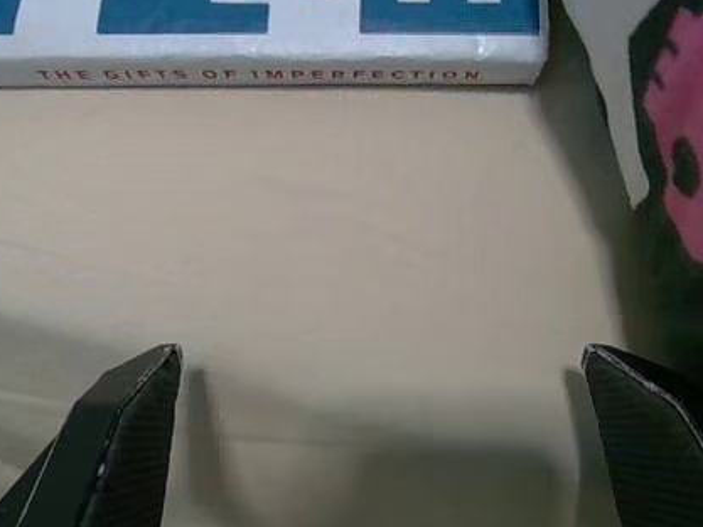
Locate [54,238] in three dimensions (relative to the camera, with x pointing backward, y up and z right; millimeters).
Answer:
(-140, 5, -62)

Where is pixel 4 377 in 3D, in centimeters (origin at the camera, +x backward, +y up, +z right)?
(-14.0, -2.4, -7.3)

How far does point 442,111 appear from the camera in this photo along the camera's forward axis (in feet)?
0.480

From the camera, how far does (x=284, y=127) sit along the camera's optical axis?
0.479 feet

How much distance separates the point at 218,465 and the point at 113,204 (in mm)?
58

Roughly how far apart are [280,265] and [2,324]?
60 millimetres

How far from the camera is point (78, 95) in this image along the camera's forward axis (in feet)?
0.497

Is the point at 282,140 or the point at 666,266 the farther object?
the point at 282,140

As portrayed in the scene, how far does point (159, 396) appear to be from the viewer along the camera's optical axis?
9.8 cm

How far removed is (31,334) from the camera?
137 millimetres

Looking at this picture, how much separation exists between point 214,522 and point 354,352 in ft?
0.158

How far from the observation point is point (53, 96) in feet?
0.499

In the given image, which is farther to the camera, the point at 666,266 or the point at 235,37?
the point at 235,37

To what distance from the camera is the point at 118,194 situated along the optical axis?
0.142 metres

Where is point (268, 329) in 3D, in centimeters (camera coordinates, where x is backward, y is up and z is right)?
(-12.8, -1.2, -1.6)

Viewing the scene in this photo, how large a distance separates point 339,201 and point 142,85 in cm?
5.4

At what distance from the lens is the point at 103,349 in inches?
5.32

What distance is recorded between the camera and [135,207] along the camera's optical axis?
0.460 feet
